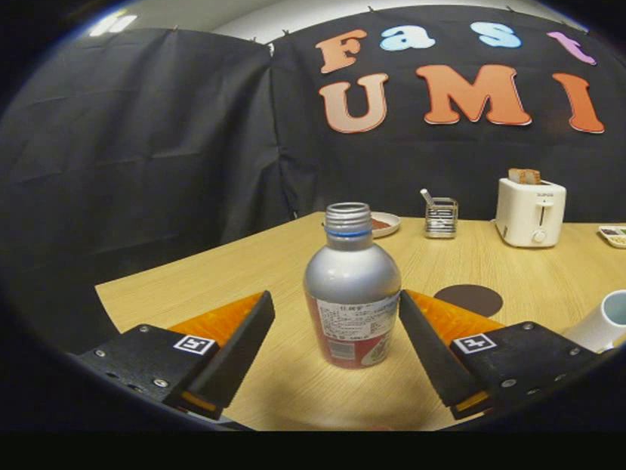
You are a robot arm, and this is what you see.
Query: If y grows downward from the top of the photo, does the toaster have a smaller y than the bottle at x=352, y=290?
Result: yes
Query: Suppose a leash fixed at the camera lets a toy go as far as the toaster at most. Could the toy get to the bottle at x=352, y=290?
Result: yes
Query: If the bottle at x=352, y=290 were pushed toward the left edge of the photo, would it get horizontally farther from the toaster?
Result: yes
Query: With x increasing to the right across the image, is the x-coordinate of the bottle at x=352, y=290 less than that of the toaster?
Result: yes
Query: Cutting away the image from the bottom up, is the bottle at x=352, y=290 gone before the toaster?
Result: yes
